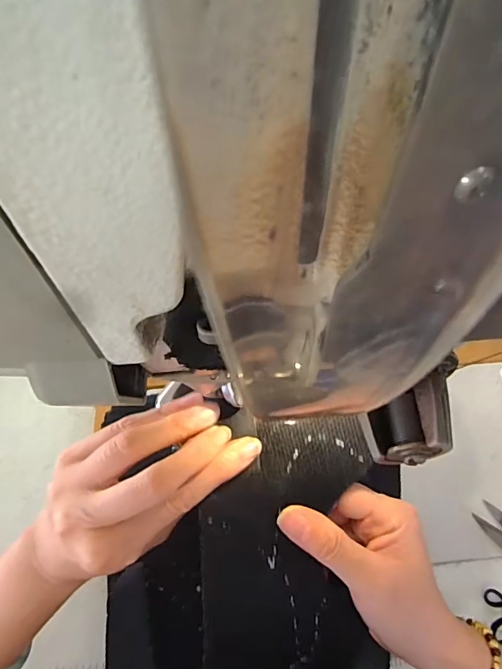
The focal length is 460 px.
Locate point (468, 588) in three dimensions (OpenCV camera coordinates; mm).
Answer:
(180, 209, 352)

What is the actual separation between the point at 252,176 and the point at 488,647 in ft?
0.957

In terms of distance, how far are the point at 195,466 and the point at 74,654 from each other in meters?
0.248

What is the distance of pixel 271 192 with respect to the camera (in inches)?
3.02

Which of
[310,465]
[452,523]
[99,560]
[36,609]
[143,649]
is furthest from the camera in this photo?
[452,523]

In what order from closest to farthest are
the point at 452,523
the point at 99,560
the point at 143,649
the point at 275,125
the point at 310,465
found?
the point at 275,125 < the point at 99,560 < the point at 310,465 < the point at 143,649 < the point at 452,523

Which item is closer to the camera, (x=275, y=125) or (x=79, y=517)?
(x=275, y=125)

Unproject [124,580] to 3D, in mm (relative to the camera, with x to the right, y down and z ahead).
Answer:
(-98, 194, 352)

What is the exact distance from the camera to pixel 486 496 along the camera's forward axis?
1.287 feet

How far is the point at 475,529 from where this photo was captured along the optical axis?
377mm

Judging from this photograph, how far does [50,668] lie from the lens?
13.30 inches

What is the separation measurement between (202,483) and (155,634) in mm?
197

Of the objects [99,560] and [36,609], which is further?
[36,609]

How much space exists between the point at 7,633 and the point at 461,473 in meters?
0.360

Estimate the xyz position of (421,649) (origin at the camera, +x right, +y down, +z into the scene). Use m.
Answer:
(0.087, 0.160, 0.215)

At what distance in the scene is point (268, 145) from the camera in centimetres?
7.0

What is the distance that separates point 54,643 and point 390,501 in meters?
0.294

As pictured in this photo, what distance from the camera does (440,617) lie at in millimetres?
227

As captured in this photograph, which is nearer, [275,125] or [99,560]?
[275,125]

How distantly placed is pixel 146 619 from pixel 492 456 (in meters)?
0.327

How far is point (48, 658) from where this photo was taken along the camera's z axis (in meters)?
0.342

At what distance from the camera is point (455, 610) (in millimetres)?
345

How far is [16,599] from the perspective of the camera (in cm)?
25.0
